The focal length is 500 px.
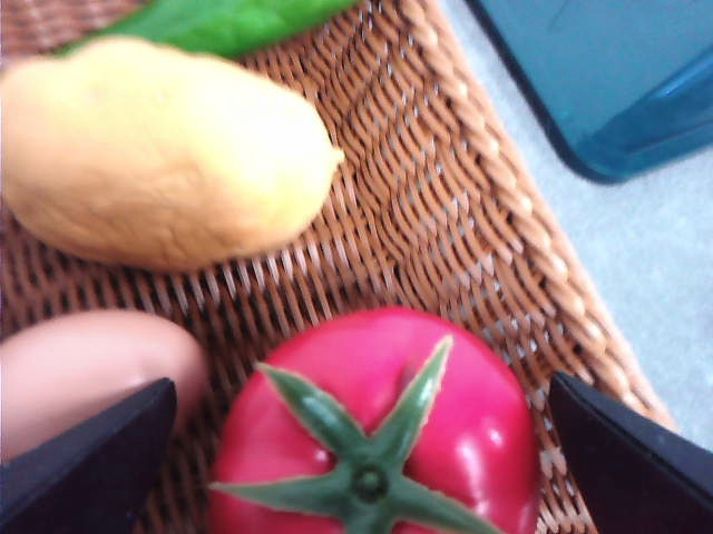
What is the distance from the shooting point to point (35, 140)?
130 millimetres

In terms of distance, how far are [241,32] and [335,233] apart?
0.250 ft

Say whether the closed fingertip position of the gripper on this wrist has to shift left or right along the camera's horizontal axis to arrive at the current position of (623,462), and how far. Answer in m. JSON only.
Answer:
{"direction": "right", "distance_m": 0.046}

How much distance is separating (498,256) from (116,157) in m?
0.110

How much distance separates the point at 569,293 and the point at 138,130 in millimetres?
122

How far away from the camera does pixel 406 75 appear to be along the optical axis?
0.172 meters

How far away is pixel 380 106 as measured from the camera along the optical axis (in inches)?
7.28

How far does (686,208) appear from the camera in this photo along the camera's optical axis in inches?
9.40

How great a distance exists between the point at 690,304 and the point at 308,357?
186 millimetres

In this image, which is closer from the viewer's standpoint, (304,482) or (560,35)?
(304,482)

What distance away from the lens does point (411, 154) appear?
0.176 metres

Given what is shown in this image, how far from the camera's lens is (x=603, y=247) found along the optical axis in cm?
22.4

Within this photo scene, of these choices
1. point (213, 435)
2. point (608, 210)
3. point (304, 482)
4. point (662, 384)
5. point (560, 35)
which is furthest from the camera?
point (560, 35)

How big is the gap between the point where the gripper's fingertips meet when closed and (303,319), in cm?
6.3

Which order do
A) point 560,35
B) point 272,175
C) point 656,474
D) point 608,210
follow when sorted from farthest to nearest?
point 560,35 → point 608,210 → point 272,175 → point 656,474

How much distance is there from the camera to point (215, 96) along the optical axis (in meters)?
0.137

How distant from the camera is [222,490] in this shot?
11.2cm

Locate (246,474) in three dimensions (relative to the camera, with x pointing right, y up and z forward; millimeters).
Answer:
(-26, -45, 110)

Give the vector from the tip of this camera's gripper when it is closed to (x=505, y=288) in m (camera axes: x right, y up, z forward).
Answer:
(0.042, 0.023, 0.031)

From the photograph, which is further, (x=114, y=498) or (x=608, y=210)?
(x=608, y=210)

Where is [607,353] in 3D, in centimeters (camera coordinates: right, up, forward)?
(6.5, -2.3, 13.7)

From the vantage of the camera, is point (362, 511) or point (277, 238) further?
point (277, 238)

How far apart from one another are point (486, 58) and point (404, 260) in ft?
0.409

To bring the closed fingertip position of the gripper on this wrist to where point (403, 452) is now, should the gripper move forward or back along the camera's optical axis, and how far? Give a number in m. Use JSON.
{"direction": "back", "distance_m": 0.019}

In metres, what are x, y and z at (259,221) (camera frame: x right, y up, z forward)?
(-0.031, 0.013, 0.146)

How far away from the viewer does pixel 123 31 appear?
17.0 centimetres
